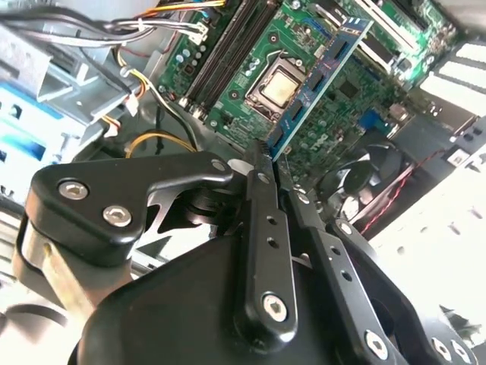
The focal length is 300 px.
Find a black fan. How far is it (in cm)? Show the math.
Position in the image: (350, 186)
Opposite edges: (327, 206), (395, 148)
Size in the image = √((395 - 327)² + (206 - 148)²) = 89 px
True size ≈ 8.8 cm
Depth = focal length × true size / size in the image = 300 × 8.8 / 89 = 29.7 cm
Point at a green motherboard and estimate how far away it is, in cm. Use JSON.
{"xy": [296, 36], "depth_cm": 32.1}
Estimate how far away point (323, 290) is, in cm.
8.2
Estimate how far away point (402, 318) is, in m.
0.089
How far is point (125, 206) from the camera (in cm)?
7.9
